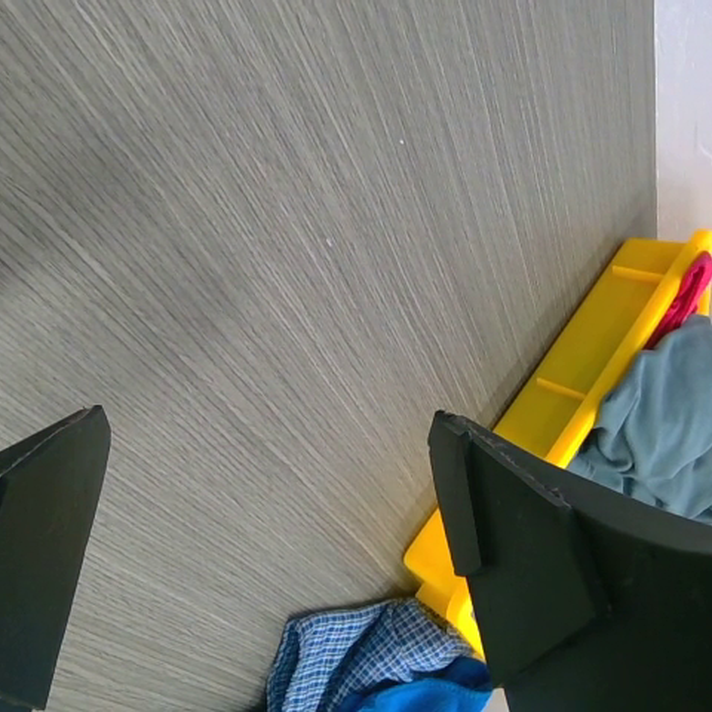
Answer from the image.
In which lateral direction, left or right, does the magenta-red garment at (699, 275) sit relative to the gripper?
right
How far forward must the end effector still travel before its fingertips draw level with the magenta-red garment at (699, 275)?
about 24.5 centimetres
